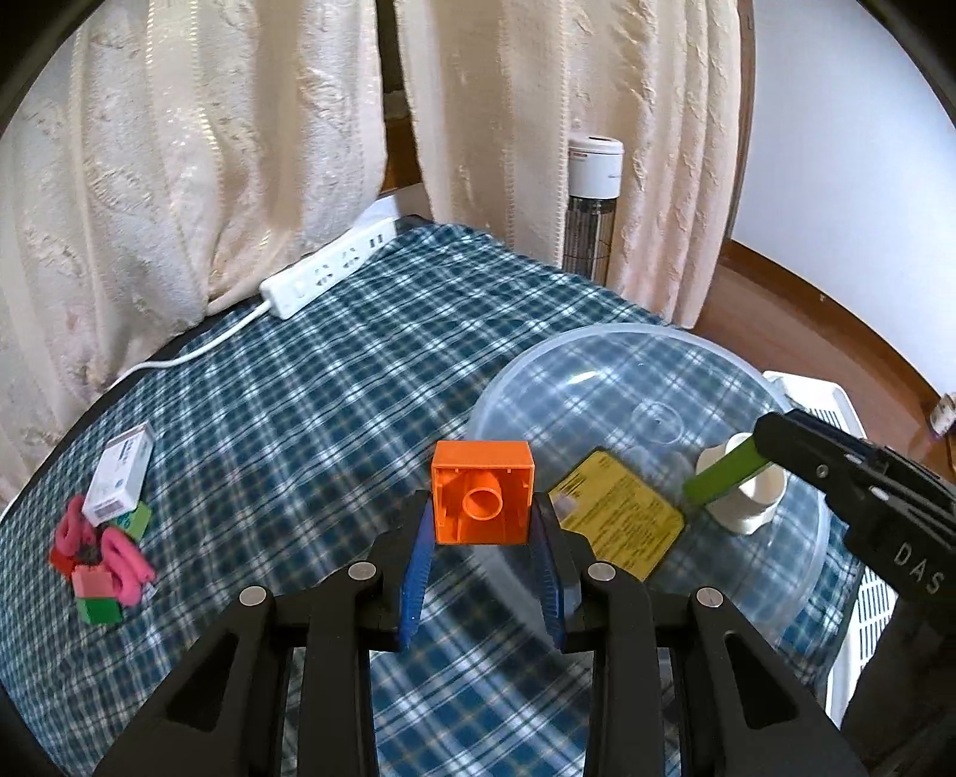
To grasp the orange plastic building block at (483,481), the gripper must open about 3.1 cm.
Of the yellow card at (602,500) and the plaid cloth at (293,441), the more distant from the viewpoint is the plaid cloth.
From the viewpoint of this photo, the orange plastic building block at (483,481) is 10.9 cm away.
